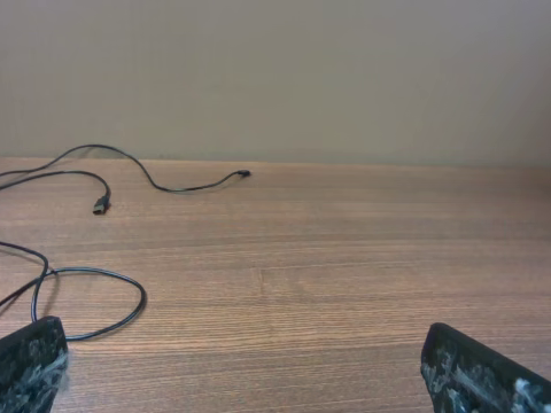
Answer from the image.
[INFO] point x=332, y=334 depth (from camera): 32 cm
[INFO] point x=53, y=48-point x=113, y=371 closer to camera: point x=113, y=371
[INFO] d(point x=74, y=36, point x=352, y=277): 49 cm
